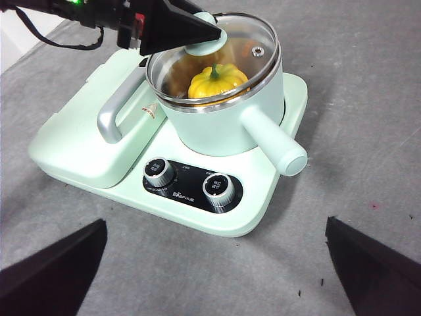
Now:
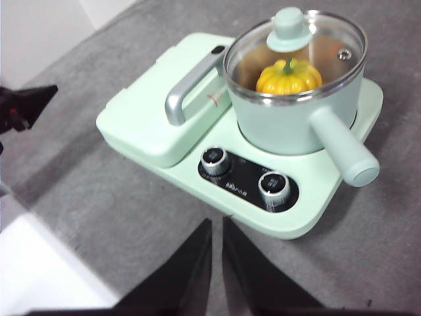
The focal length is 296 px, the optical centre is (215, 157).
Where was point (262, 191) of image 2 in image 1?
[207, 194]
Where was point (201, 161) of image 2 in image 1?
[144, 175]
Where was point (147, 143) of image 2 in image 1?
[85, 166]
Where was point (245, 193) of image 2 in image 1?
[192, 199]
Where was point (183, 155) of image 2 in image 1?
[126, 172]
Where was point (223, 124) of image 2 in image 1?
[163, 135]
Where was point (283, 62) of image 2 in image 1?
[210, 68]
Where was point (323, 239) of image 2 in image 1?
[273, 229]
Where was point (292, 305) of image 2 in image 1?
on the gripper
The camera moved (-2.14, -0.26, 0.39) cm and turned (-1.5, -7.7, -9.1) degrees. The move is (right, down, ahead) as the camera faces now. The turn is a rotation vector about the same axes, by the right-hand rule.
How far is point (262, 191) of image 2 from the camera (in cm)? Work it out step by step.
Match in image 1: (207, 194)
Lens distortion: small
Without the rotation = (207, 194) rotated by (1.5, 7.7, 9.1) degrees = (242, 188)
Disparity in x = 242 - 262 = -20 px
Pixels from centre = 242 - 215 = 27 px
Depth = (focal length * move right - pixels from centre * move ahead) / disparity = (296 * (-2.14) - 27 * 0.39) / (-20) = (-633.44 - 10.53) / (-20) = -643.97 / (-20) = 32.2 cm
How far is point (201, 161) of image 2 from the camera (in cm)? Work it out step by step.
Match in image 1: (144, 175)
Lens distortion: small
Without the rotation = (144, 175) rotated by (1.5, 7.7, 9.1) degrees = (184, 159)
Disparity in x = 184 - 201 = -17 px
Pixels from centre = 184 - 215 = -31 px
Depth = (focal length * move right - pixels from centre * move ahead) / disparity = (296 * (-2.14) - (-31) * 0.39) / (-17) = (-633.44 - (-12.09)) / (-17) = -621.35 / (-17) = 36.6 cm
